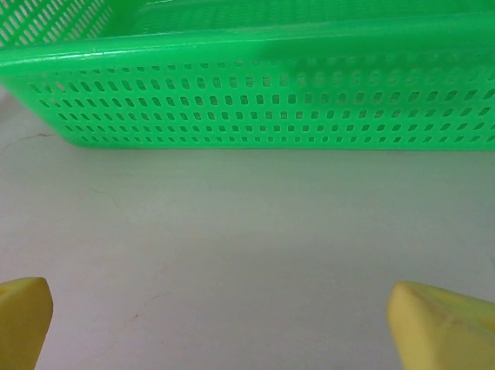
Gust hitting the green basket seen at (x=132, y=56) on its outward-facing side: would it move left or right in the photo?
right
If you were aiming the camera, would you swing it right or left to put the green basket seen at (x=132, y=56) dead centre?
left
